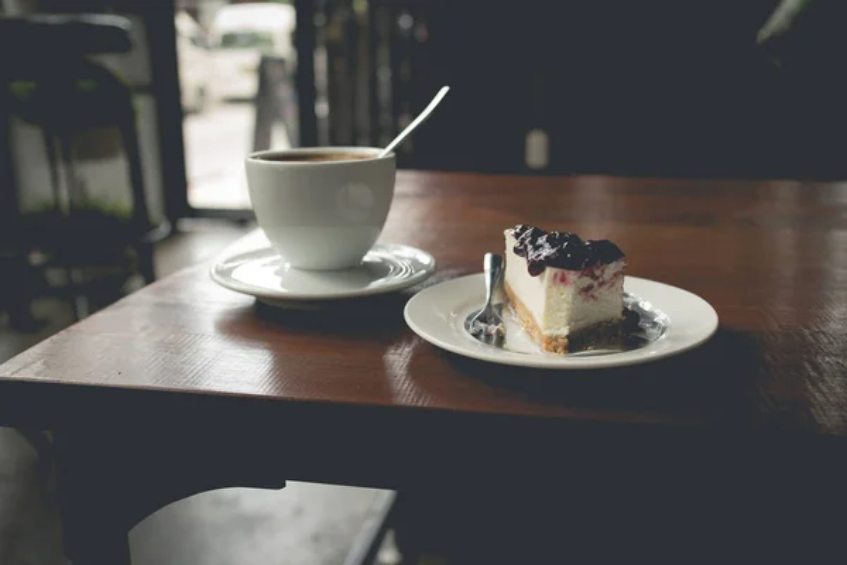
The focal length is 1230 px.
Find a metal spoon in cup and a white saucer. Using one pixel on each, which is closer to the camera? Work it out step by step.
Metal spoon in cup: pixel (415, 122), depth ≈ 82.4 cm
White saucer: pixel (520, 349), depth ≈ 69.3 cm
Compare the depths: 69.3 < 82.4
Closer: white saucer
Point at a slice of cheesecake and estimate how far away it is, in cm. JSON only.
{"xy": [565, 288], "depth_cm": 69.9}
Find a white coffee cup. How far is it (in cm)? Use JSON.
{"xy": [321, 202], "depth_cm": 79.2}
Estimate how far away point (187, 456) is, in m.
0.67
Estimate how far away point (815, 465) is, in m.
0.60
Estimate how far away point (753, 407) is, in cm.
62.2
